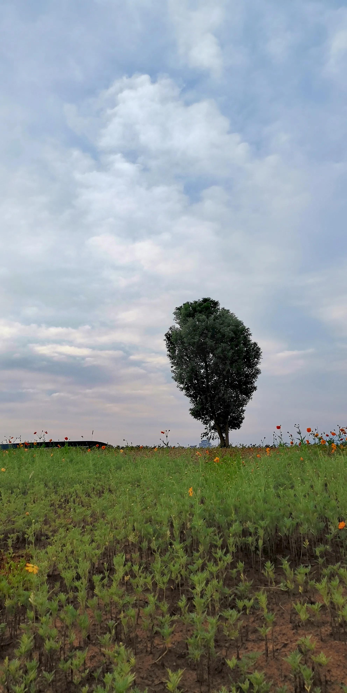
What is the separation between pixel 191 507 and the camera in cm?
610

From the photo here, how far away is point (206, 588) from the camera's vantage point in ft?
13.9

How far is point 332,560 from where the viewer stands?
5.04 meters

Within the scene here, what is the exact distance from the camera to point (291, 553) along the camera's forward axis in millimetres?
5238

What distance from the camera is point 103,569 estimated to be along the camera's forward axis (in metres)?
5.16

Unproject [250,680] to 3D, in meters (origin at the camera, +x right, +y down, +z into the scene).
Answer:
(0.59, 2.60, 3.51)

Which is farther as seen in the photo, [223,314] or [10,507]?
[223,314]

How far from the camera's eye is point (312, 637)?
3848 mm

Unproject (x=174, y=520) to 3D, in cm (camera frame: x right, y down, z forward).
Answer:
(1, 212, 551)

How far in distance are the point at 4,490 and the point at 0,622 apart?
3.90 metres

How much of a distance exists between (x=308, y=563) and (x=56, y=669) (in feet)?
9.03

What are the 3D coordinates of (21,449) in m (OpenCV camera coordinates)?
(-4.96, 3.36, 14.75)

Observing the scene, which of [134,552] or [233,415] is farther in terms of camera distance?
[233,415]

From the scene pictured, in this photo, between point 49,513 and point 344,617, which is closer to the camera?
point 344,617

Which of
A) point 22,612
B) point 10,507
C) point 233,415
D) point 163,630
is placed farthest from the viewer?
point 233,415

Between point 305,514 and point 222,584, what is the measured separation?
4.48 ft

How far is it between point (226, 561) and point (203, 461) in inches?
246

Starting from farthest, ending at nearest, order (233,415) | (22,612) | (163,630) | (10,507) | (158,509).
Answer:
(233,415)
(10,507)
(158,509)
(22,612)
(163,630)

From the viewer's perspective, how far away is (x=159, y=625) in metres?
4.12

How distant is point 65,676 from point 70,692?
19 centimetres

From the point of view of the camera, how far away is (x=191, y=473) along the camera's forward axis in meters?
8.29

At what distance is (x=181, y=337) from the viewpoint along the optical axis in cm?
2998

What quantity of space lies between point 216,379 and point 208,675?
25618mm
